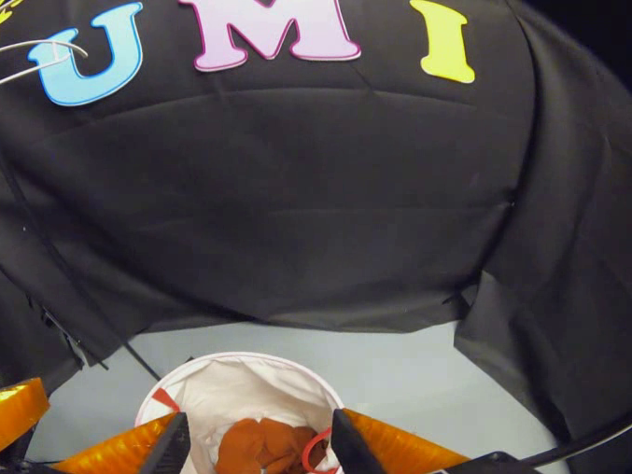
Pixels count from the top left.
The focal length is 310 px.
What is the depth value of the point at (446, 271)?
Approximately 0.857 meters

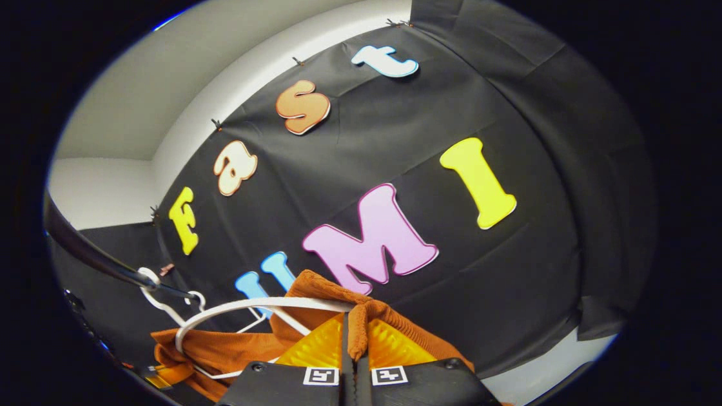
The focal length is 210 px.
What is the depth value of the point at (307, 189)?
Approximately 0.628 meters

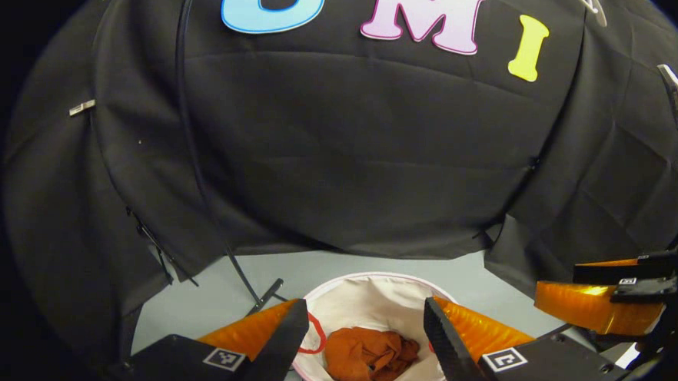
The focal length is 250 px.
What is the depth value of the point at (253, 71)?
Approximately 0.542 meters

